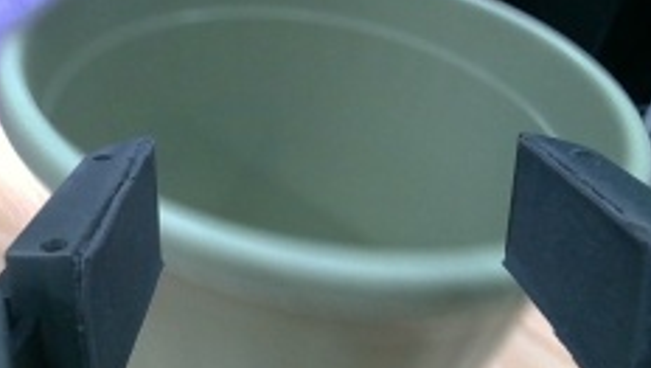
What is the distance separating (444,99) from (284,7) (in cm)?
9.4

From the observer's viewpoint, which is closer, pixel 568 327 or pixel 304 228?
pixel 568 327

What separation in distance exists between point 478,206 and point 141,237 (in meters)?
0.229

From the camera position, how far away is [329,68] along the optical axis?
0.323m

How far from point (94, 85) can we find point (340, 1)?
0.433 feet

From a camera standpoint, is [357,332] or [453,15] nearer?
[357,332]

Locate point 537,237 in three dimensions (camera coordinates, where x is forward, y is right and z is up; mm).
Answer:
(98, 32, -8)

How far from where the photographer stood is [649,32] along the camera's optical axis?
71.64 inches

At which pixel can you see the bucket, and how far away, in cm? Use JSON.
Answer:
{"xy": [318, 161], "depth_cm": 33.6}

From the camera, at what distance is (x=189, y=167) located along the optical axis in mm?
310

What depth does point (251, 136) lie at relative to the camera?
12.81 inches

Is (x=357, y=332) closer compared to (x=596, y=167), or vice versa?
(x=596, y=167)

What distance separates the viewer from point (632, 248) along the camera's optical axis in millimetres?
75

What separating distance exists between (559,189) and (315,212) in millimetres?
254

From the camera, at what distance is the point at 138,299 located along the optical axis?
8.8 cm

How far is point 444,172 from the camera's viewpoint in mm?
312

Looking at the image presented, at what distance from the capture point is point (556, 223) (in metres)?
0.092

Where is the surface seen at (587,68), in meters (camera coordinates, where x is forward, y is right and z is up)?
(0.255, 0.107, 0.048)
